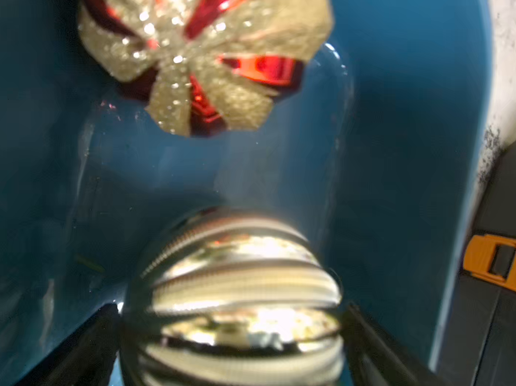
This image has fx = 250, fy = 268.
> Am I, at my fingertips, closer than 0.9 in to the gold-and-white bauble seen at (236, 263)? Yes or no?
No.
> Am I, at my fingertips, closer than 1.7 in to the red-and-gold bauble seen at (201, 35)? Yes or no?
No.
